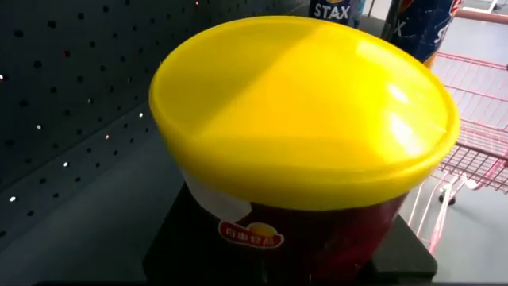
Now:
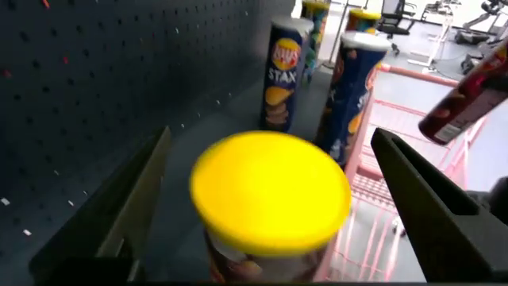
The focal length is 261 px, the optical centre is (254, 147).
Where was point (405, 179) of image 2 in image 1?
on the gripper
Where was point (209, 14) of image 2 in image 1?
out of view
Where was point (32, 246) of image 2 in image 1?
[63, 208]
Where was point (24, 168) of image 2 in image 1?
[42, 123]
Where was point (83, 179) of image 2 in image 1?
[110, 138]
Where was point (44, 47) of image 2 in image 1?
out of view
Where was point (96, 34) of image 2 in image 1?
out of view
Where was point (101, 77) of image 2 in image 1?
[119, 15]
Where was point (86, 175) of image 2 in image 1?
[113, 134]
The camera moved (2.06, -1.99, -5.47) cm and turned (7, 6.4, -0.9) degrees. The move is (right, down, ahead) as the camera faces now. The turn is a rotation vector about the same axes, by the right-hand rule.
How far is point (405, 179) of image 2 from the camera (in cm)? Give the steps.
In image 1: it moves with the camera, so can't triangulate
Depth by eye ≈ 9.8 cm
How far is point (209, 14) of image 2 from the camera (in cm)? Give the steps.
In image 1: out of view, so can't triangulate
Depth by eye ≈ 47.3 cm
